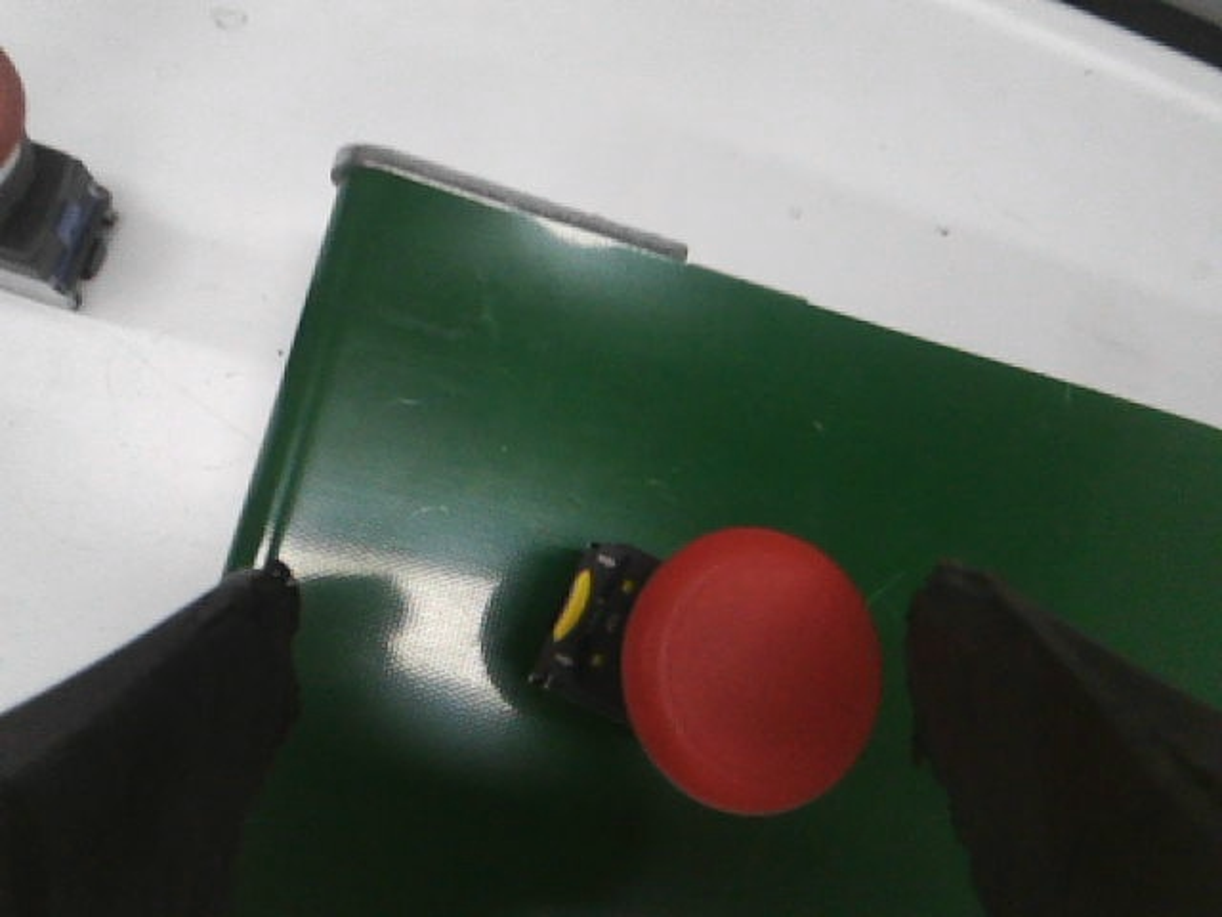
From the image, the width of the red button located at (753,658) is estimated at 3.6cm.
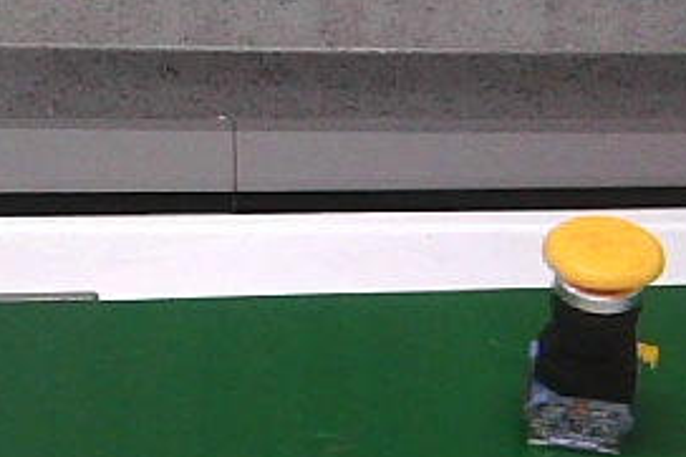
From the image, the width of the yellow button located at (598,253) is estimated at 3.6cm.
